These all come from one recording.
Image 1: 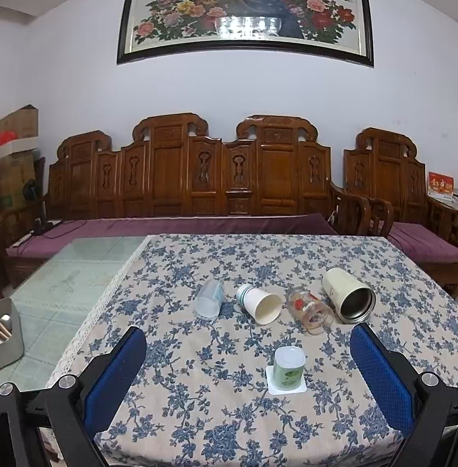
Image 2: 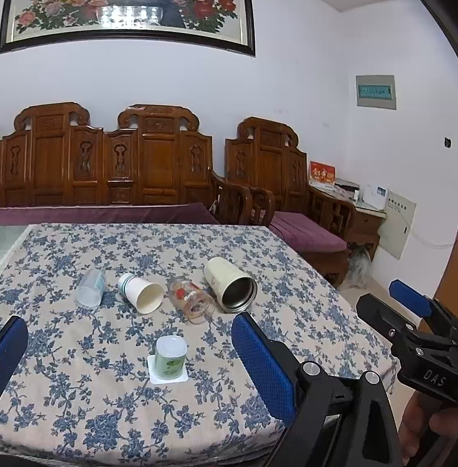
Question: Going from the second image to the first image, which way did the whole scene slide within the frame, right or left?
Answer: right

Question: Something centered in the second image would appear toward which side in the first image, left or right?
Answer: right

